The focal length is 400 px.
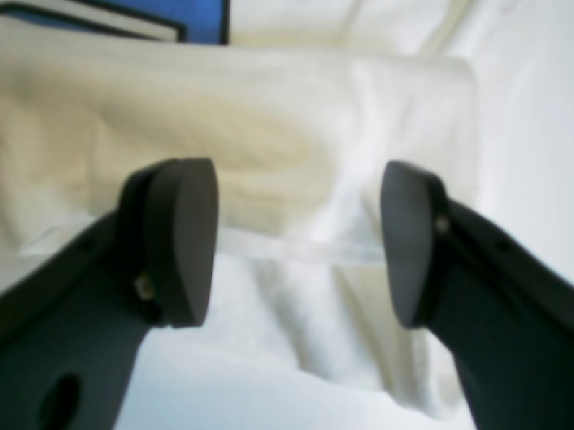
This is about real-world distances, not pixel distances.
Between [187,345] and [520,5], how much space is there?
0.24m

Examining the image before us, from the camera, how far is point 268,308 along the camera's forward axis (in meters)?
0.17

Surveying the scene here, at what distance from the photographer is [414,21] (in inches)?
7.19

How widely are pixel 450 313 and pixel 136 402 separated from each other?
14.3cm

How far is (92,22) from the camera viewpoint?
149mm

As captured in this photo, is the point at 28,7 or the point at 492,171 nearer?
the point at 28,7

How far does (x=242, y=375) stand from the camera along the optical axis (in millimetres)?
176

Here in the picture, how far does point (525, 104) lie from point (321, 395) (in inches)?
7.16

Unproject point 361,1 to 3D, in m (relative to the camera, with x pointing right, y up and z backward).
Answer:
(0.034, 0.096, -0.176)

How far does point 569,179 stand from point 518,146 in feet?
0.12

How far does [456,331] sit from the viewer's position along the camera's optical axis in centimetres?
7.9

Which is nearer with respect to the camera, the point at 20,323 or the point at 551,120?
the point at 20,323

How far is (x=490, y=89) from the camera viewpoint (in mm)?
201

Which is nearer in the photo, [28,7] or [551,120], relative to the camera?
[28,7]

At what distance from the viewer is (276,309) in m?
0.17

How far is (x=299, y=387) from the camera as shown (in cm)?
18.2

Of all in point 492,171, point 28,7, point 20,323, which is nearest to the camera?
point 20,323

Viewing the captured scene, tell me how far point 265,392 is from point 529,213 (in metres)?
0.16

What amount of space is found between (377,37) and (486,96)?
6.9cm

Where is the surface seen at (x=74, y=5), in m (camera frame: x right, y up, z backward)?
(-0.079, 0.078, -0.147)

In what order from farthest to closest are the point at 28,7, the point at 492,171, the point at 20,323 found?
the point at 492,171 → the point at 28,7 → the point at 20,323

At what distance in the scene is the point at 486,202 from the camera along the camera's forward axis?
0.20 metres

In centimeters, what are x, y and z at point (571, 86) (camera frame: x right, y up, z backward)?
(15.7, 7.1, -21.2)
